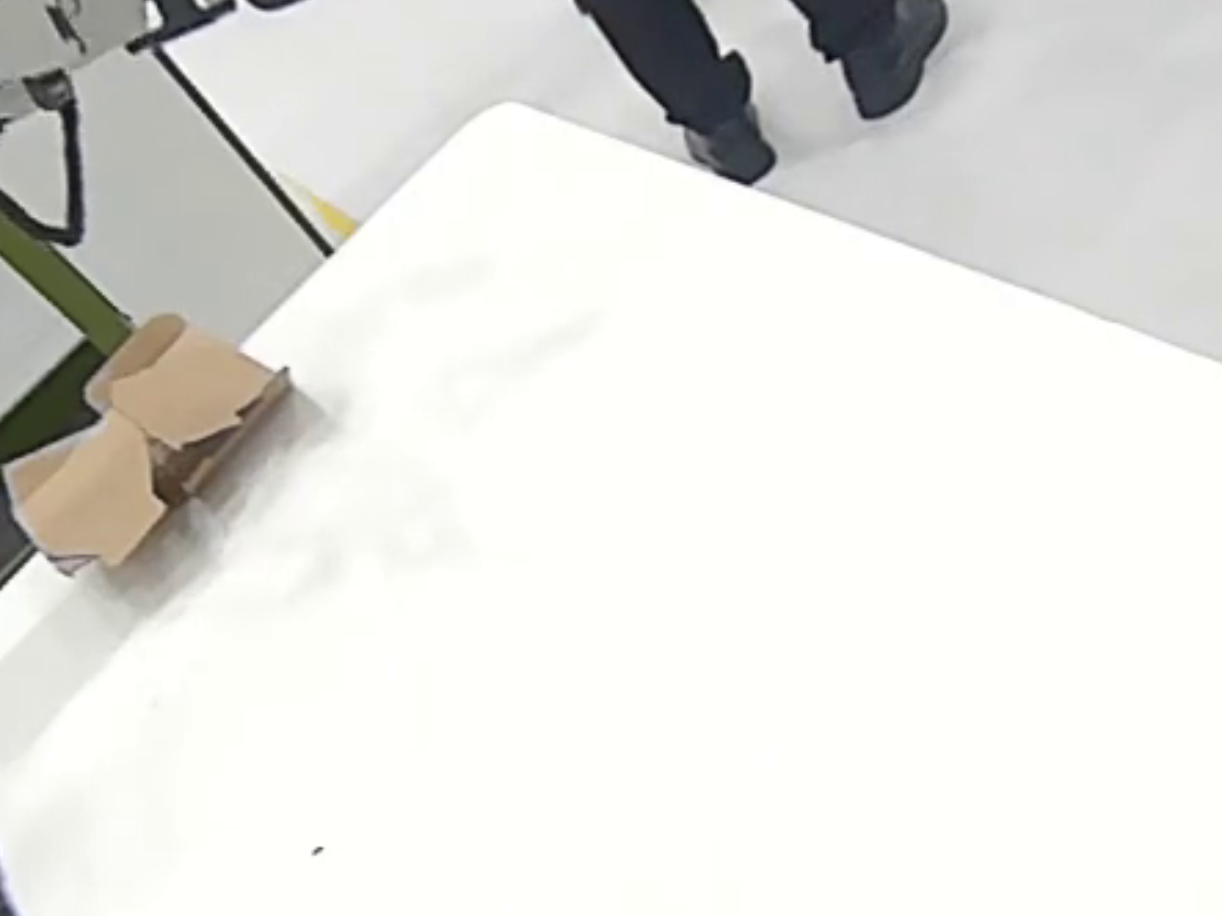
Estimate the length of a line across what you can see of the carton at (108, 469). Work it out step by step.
True size ≈ 13.6 cm
Edges: (36, 547), (225, 346)
Size in the image = √((225 - 36)² + (547 - 346)²) = 276 px
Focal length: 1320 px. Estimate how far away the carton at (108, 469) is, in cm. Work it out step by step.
Depth = focal length × true size / size in the image = 1320 × 13.6 / 276 = 65.0 cm
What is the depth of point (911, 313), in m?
0.463
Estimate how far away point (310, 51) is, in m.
3.000
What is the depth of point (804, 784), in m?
0.372
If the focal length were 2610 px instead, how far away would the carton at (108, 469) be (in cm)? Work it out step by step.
Depth = focal length × true size / size in the image = 2610 × 13.6 / 276 = 128.6 cm
